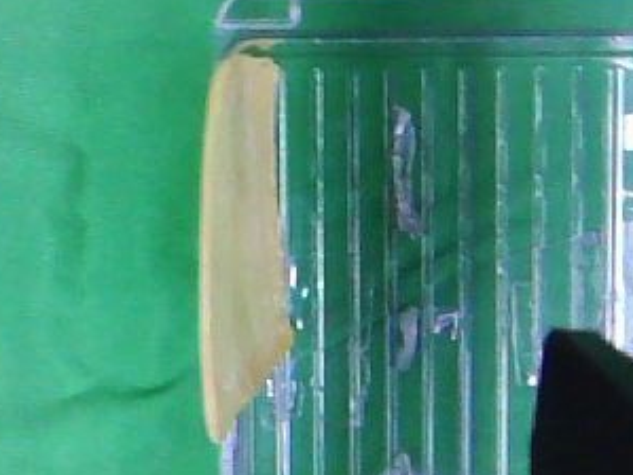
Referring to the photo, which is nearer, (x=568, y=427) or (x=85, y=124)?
(x=568, y=427)

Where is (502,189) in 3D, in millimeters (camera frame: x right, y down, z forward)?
(56, -15, 318)

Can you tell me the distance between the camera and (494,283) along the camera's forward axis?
1.060 ft

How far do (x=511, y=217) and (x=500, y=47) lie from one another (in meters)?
0.051

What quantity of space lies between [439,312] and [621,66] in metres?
0.091

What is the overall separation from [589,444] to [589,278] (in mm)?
222

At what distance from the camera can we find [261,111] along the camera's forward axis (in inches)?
11.50

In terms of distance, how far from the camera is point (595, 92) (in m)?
0.315

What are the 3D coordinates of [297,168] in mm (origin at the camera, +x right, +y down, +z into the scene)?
(-6, -21, 314)

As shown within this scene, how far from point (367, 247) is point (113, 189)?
3.10 inches

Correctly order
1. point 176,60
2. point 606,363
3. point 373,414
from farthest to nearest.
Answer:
point 373,414, point 176,60, point 606,363

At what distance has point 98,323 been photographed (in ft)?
1.044

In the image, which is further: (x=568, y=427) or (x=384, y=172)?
(x=384, y=172)

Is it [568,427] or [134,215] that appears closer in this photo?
[568,427]

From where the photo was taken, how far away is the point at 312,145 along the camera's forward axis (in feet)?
1.025

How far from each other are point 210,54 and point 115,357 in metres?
0.097

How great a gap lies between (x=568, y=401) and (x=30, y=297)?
23.0cm

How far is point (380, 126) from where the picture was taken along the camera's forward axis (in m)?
0.313

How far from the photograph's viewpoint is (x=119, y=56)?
30.5 centimetres

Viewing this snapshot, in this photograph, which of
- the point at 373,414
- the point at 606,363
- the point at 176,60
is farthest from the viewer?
the point at 373,414

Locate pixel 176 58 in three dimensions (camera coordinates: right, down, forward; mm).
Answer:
(-42, -53, 306)

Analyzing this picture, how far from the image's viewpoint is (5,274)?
31.4 cm

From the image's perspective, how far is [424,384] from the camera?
0.327 m
